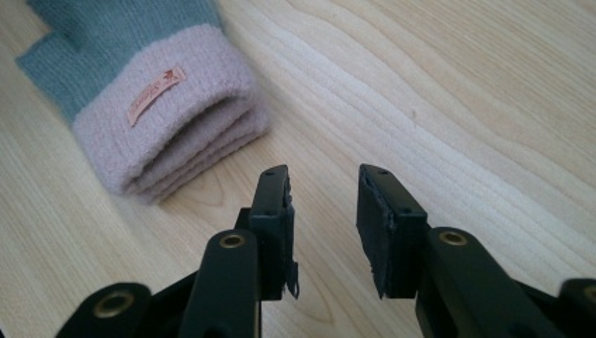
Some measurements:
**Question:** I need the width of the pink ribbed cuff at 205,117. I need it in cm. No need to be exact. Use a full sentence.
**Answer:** In reality, the pink ribbed cuff at 205,117 is 8 cm wide.

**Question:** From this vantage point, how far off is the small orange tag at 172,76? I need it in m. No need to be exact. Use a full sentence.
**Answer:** The distance from the camera to the small orange tag at 172,76 is 0.13 m.

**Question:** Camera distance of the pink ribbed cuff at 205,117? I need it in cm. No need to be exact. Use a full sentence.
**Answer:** In this image, the depth of the pink ribbed cuff at 205,117 is roughly 13 cm.

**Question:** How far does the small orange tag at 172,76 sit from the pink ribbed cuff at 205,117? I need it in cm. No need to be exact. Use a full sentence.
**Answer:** The estimated distance from the small orange tag at 172,76 to the pink ribbed cuff at 205,117 is 2 cm.

